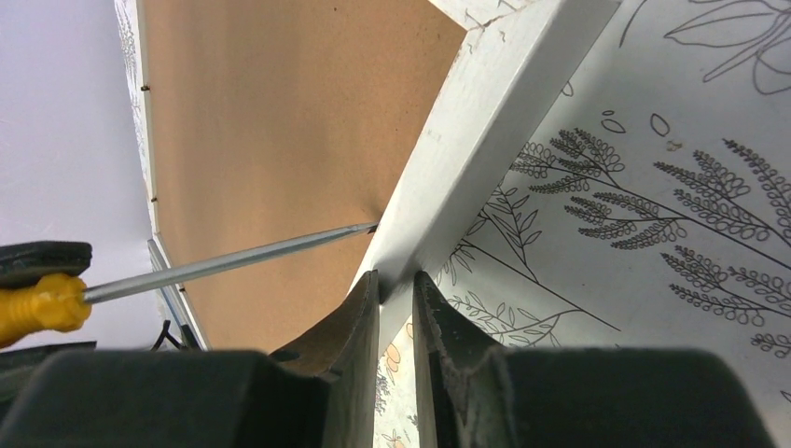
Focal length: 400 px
sideways offset the screwdriver @ (42, 307) vs gripper

left by 3.7 in

Distance of the screwdriver @ (42, 307) from the lens?

4.2 in

